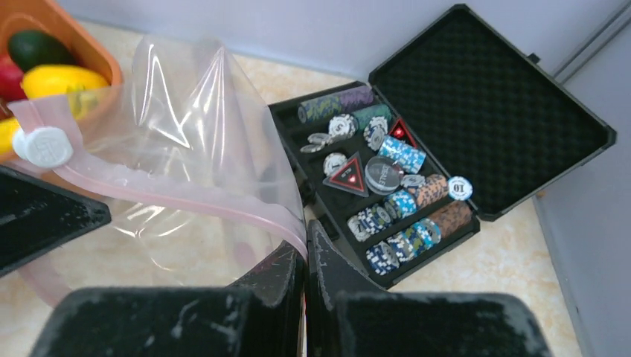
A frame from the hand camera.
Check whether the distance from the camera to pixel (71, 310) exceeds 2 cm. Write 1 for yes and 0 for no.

1

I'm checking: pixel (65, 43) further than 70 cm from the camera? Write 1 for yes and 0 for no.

0

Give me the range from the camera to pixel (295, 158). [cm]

approx. 47.7 cm

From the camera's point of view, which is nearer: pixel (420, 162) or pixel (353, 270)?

pixel (353, 270)

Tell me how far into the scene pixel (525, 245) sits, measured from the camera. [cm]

approx. 53.9 cm

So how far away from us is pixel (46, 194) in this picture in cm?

approx. 16.5 cm

